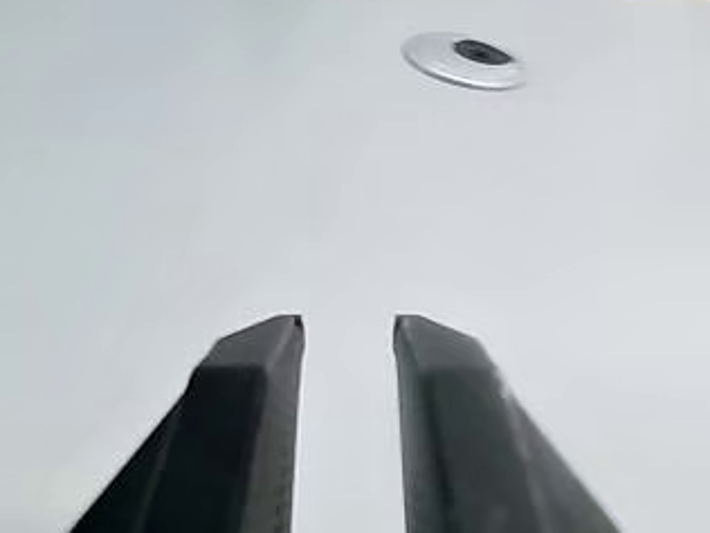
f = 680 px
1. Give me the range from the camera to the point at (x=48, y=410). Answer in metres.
Around 0.143 metres.
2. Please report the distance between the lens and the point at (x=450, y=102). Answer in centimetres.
That's 28.3 centimetres.
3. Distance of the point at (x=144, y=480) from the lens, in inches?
Estimated at 2.5 inches.
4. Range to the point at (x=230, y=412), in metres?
Its depth is about 0.070 metres.
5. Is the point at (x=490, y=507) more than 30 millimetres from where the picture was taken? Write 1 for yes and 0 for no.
1
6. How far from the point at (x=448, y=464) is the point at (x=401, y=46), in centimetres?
Looks like 27.8 centimetres.
